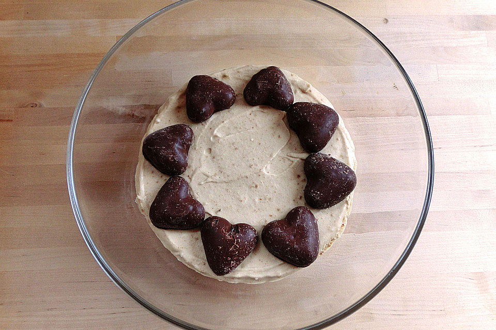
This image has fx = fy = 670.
Operator: What does the dark chocolate heart candy at (x=227, y=243) measure across? Measure in centimetres.
Robot: Approximately 4.5 cm.
Operator: Is the width of the round cake at (x=245, y=174) above 30 cm? Yes or no?
Robot: No.
Operator: Work out how far the round cake at (x=245, y=174) is from the chocolate heart at (x=293, y=237). Measure in centimetres.
Robot: Approximately 7.3 cm.
Operator: The chocolate heart at (x=293, y=237): how wide? Measure in centimetres.
Robot: Approximately 4.8 cm.
